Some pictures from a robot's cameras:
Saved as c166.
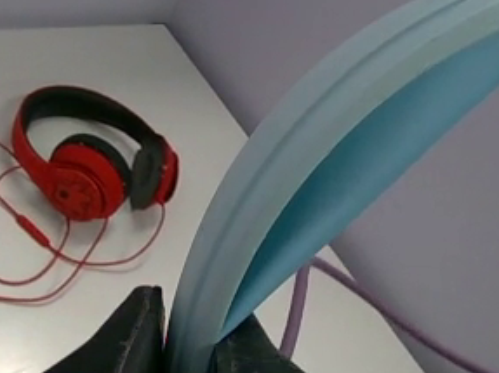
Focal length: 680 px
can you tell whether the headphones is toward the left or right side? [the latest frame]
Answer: left
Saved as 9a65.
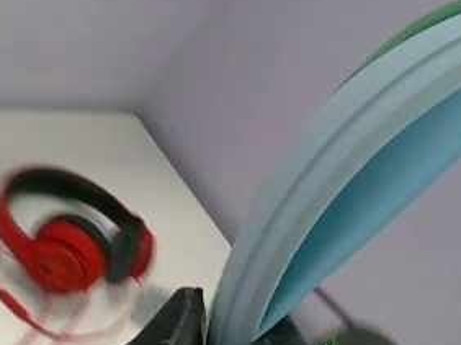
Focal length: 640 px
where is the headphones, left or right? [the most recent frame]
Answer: left
